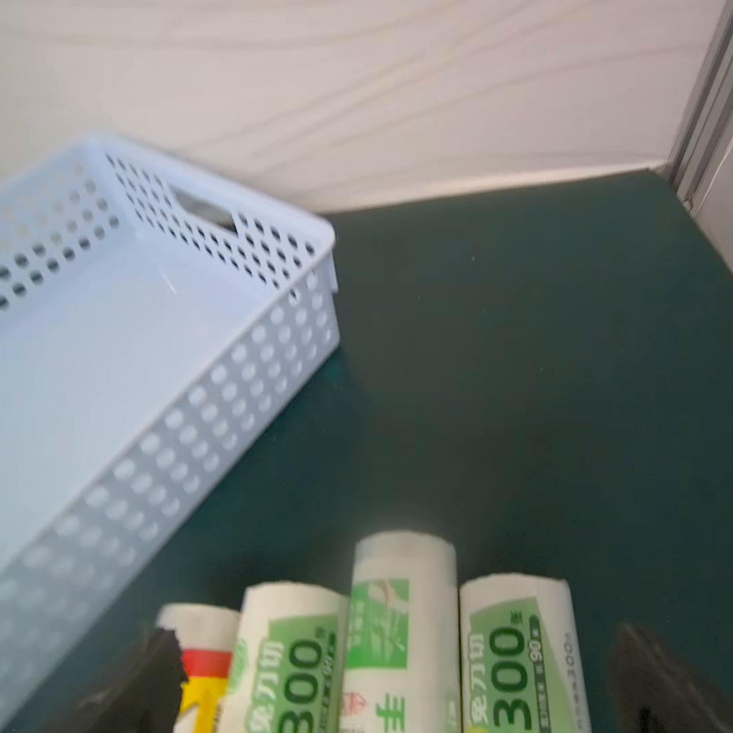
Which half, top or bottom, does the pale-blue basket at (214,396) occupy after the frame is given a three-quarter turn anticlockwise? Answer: top
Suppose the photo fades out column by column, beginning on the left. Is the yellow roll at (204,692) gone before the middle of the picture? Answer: yes
